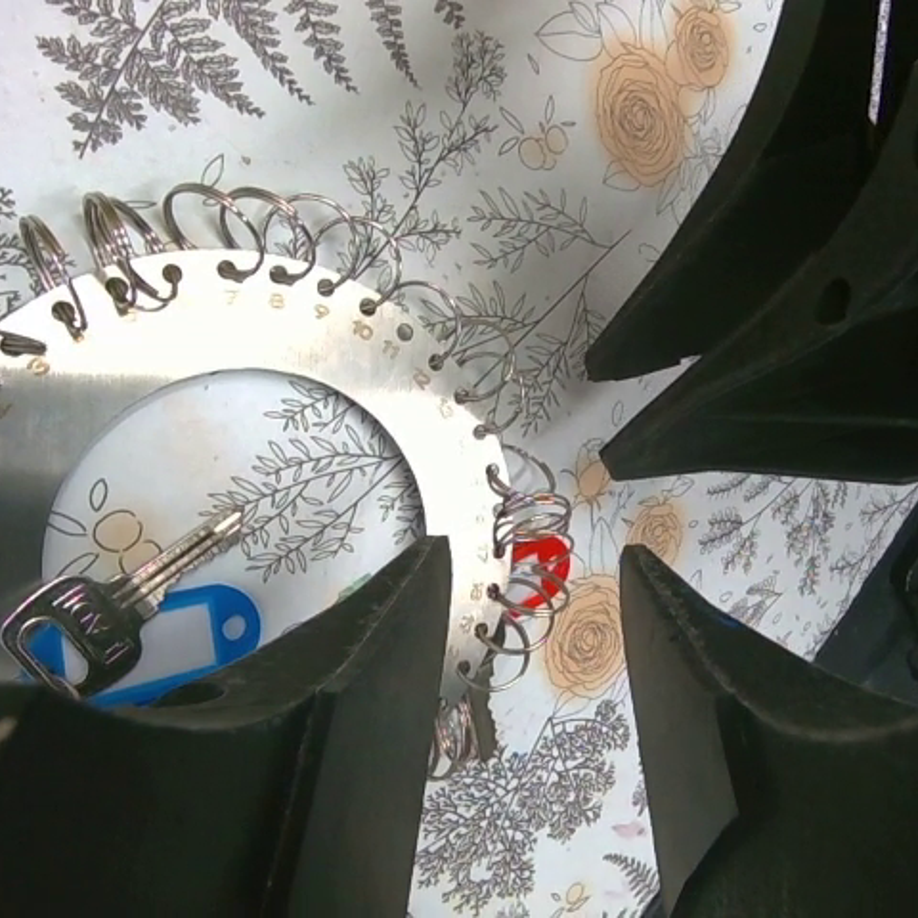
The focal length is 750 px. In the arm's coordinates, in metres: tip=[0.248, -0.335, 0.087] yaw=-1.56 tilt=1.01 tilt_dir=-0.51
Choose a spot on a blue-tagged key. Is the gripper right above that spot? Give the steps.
Blue-tagged key: at (98, 616)
Going straight down, the gripper lands at: (380, 522)
Error right in the picture ≈ -0.067 m
Error up in the picture ≈ -0.016 m
Picture right, in the arm's axes = (cos(yaw), sin(yaw)) = (cos(-1.56), sin(-1.56)) = (0.011, -1.000)
Picture up, in the arm's axes = (-sin(yaw), cos(yaw)) = (1.000, 0.011)
Move = error right × picture right + error up × picture up = -0.067 × (0.011, -1.000) + (-0.016) × (1.000, 0.011) = (-0.017, 0.067) m
Target = tip + move = (0.248, -0.335) + (-0.017, 0.067) = (0.231, -0.268) m
Distance to move = √((-0.017)² + 0.067²) = 0.069 m
Lined up (within 0.02 m)? 0.069 ≥ 0.02, so no
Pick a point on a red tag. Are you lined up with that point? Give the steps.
Red tag: at (551, 553)
Going straight down, the gripper lands at: (380, 522)
Error right in the picture ≈ 0.058 m
Error up in the picture ≈ -0.015 m
Picture right, in the arm's axes = (cos(yaw), sin(yaw)) = (cos(-1.56), sin(-1.56)) = (0.011, -1.000)
Picture up, in the arm's axes = (-sin(yaw), cos(yaw)) = (1.000, 0.011)
Move = error right × picture right + error up × picture up = 0.058 × (0.011, -1.000) + (-0.015) × (1.000, 0.011) = (-0.014, -0.058) m
Target = tip + move = (0.248, -0.335) + (-0.014, -0.058) = (0.234, -0.393) m
Distance to move = √((-0.014)² + (-0.058)²) = 0.060 m
Lined up (within 0.02 m)? 0.060 ≥ 0.02, so no
